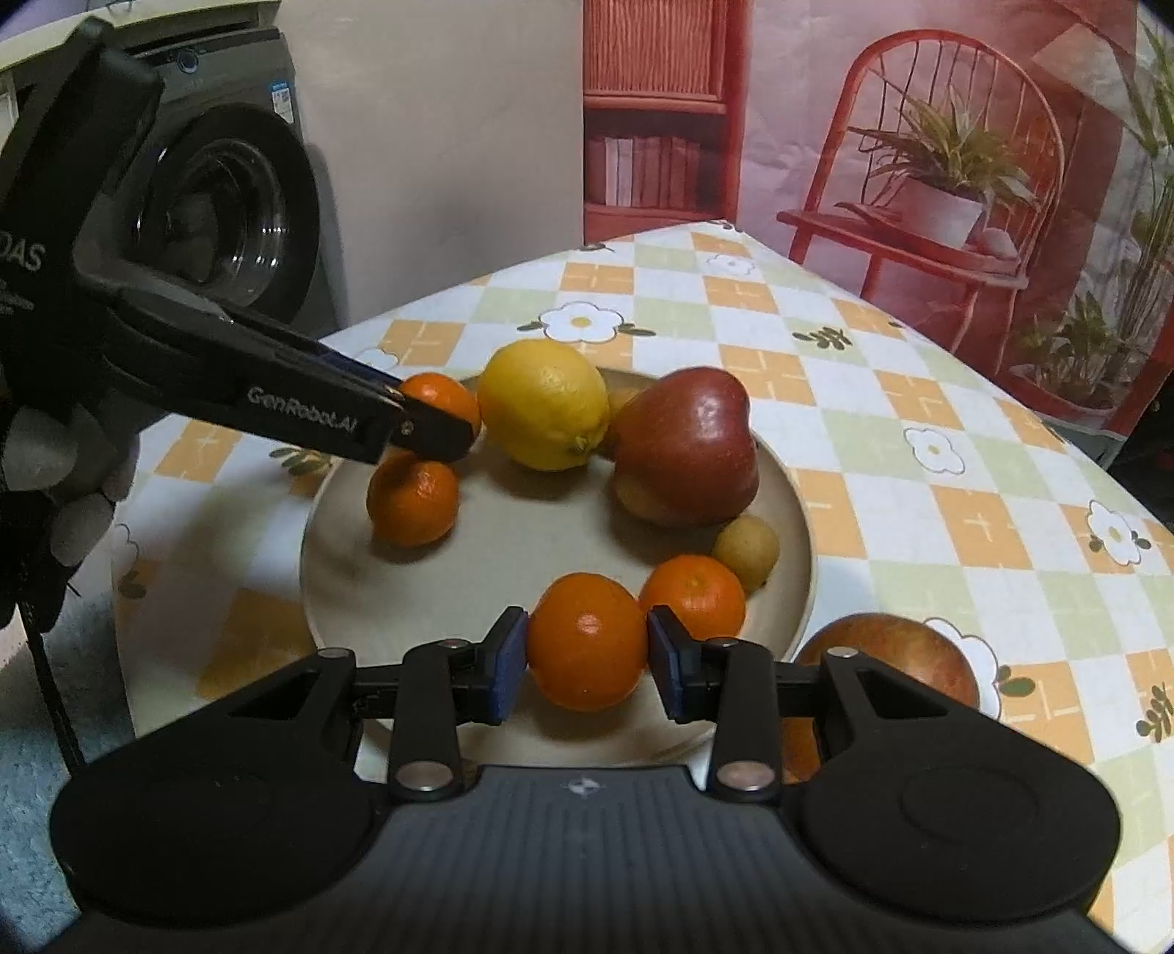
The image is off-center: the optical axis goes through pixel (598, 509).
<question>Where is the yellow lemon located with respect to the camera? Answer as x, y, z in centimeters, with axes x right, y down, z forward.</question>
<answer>(-1.5, -3.0, 20.9)</answer>
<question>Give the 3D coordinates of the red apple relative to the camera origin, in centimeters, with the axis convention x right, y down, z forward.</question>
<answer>(3.5, -0.8, 18.5)</answer>
